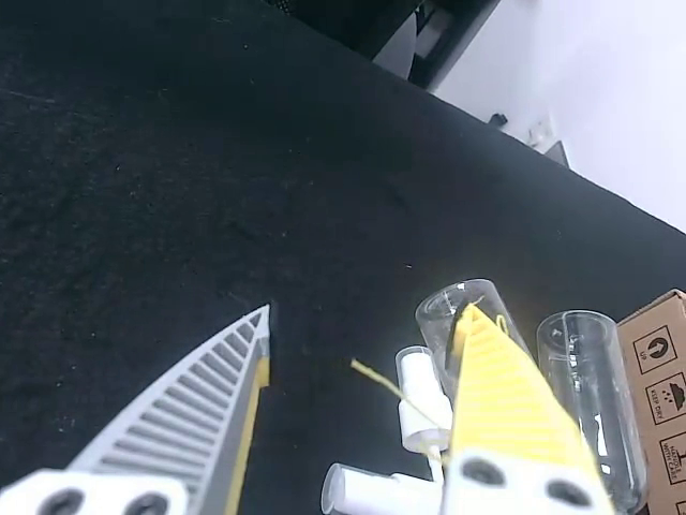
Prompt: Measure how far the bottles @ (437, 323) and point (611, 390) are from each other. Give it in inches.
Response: About 3.4in.

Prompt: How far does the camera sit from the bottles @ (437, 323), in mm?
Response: About 225mm.

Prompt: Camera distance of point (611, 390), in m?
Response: About 0.228m.

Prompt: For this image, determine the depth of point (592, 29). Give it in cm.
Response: About 145.0cm.

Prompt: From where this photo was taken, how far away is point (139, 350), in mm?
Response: About 182mm.

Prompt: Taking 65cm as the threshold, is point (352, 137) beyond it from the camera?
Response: No.

